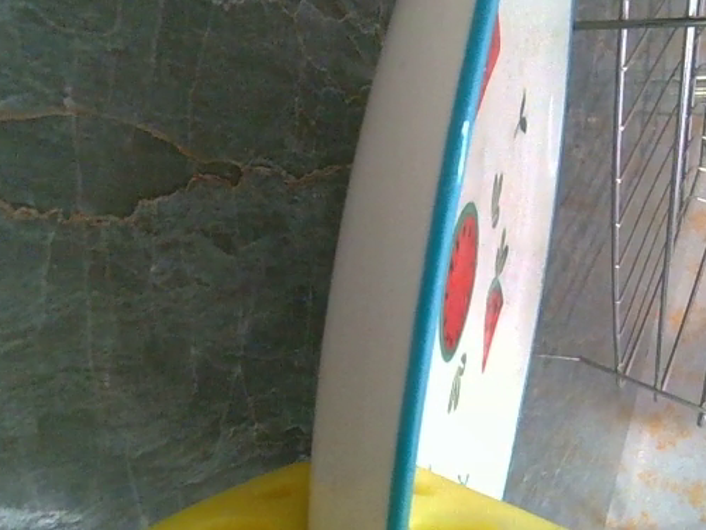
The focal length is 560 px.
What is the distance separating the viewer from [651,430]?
2.349 feet

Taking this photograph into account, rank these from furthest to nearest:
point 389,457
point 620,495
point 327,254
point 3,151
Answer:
point 620,495
point 327,254
point 3,151
point 389,457

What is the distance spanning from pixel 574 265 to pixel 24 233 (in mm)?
312

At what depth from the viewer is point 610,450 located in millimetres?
584

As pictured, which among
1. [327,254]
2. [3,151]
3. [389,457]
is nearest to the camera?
[389,457]

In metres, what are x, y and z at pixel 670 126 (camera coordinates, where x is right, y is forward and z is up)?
(0.298, 0.521, 0.130)

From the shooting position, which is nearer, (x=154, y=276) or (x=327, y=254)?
(x=154, y=276)

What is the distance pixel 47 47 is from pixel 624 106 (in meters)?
0.369

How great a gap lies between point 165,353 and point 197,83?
0.052 metres

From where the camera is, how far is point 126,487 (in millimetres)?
105

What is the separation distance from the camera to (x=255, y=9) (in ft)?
0.369

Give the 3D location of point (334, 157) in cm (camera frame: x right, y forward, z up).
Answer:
(-0.5, 13.9, 2.7)

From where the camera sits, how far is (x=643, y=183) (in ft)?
1.514

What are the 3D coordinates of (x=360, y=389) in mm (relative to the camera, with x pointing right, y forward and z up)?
(1, 51, -12)

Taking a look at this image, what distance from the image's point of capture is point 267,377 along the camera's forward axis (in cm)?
13.2

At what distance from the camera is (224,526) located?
0.069 meters

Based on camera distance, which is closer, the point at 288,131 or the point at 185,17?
the point at 185,17

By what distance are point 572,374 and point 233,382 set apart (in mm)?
320

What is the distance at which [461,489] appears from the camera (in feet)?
0.255

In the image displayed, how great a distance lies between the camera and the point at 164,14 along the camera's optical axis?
3.82 inches

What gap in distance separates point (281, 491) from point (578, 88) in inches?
10.66

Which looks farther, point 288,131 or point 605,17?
point 605,17
